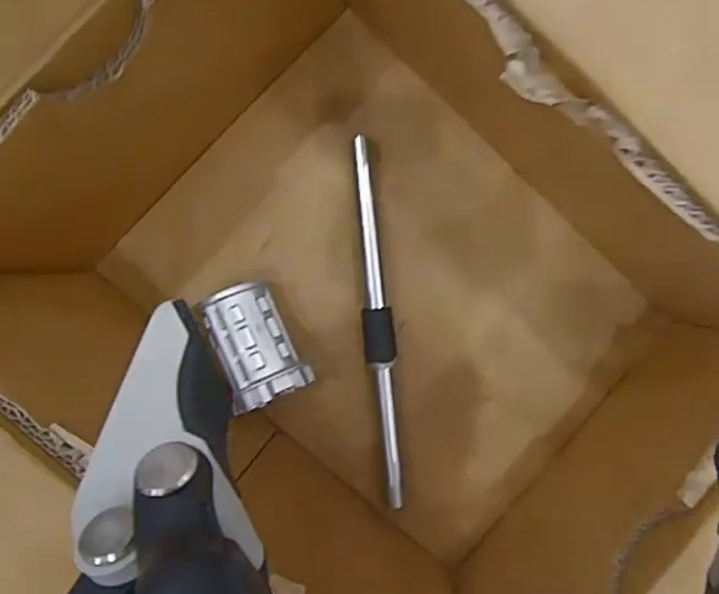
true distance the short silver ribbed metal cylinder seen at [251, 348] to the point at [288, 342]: 2 cm
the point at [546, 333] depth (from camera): 37 cm
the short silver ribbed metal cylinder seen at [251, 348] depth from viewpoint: 35 cm
